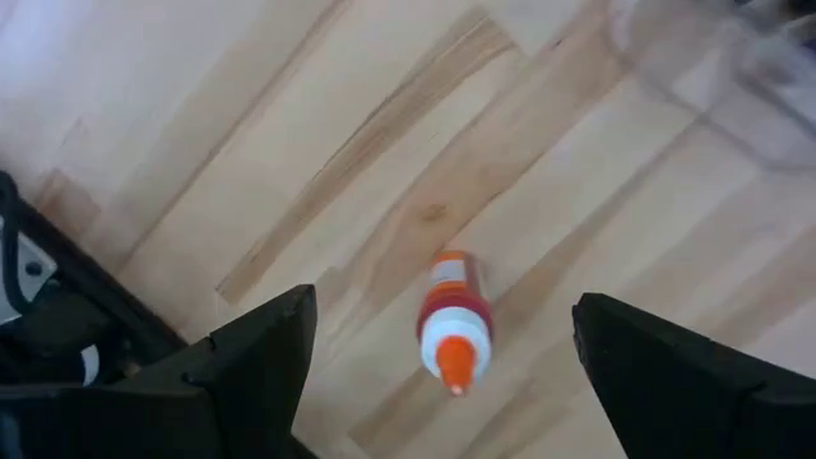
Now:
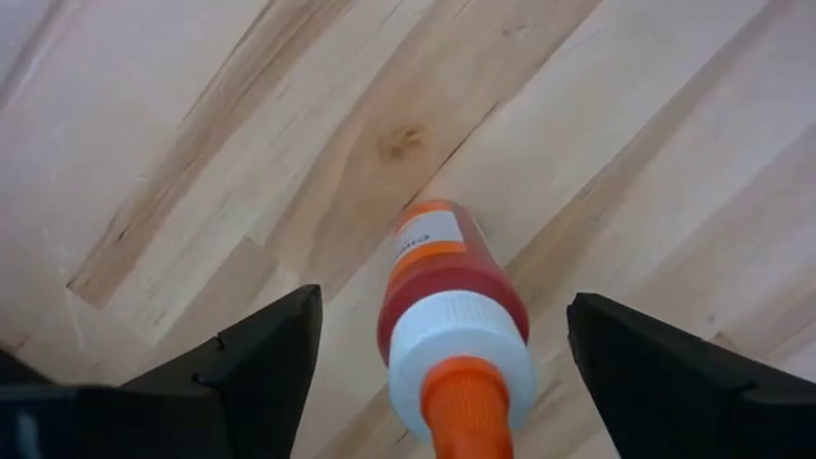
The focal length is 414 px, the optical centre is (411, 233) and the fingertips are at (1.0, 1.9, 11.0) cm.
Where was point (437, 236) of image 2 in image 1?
[452, 277]
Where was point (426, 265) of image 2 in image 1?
[442, 294]
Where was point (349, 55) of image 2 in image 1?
[405, 160]
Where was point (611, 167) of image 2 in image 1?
[571, 237]
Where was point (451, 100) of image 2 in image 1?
[467, 190]
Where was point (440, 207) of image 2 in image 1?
[457, 256]
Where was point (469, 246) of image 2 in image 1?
[469, 285]
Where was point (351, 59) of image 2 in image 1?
[406, 162]
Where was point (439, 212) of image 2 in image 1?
[455, 260]
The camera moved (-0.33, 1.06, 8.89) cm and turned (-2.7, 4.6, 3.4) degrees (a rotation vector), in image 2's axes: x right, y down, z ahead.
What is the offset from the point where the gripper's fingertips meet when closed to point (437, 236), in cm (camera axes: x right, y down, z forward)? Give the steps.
Same point in image 1: (452, 277)
Lens distortion: small
Without the rotation = (452, 277) rotated by (2.7, -4.6, -3.4) degrees = (420, 256)
Shift in y = 256 - 236 = 20 px
Pixels from centre = 256 - 233 = 23 px
Depth = (focal length * move down - pixels from centre * move ahead) / shift = (414 * 1.06 - 23 * 8.89) / 20 = (438.84 - 204.47) / 20 = 234.37 / 20 = 11.7 cm
Right of the camera = (x - centre x) * depth / focal length = (437 - 411) * 11.7 / 414 = 0.7 cm
Down from the camera = (y - centre y) * depth / focal length = (236 - 233) * 11.7 / 414 = 0.1 cm
From the fingertips = (right, down, depth) - fingertips = (0.7, 0.1, 11.7) - (1.0, 1.9, 11.0) = (-0.3, -1.8, 0.7) cm
Is that point where the fingertips would close? maybe
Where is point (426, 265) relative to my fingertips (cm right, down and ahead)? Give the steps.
Same point in image 1: (442, 294)
Lens distortion: small, but the shift is too small to rely on once the turn is undone
Depth by eye ≈ 9.3 cm
Right of the camera = (x - centre x) * depth / focal length = (426 - 411) * 9.3 / 414 = 0.3 cm
Down from the camera = (y - centre y) * depth / focal length = (265 - 233) * 9.3 / 414 = 0.7 cm
From the fingertips = (right, down, depth) - fingertips = (0.3, 0.7, 9.3) - (1.0, 1.9, 11.0) = (-0.7, -1.2, -1.7) cm
Is that point where the fingertips would close? maybe
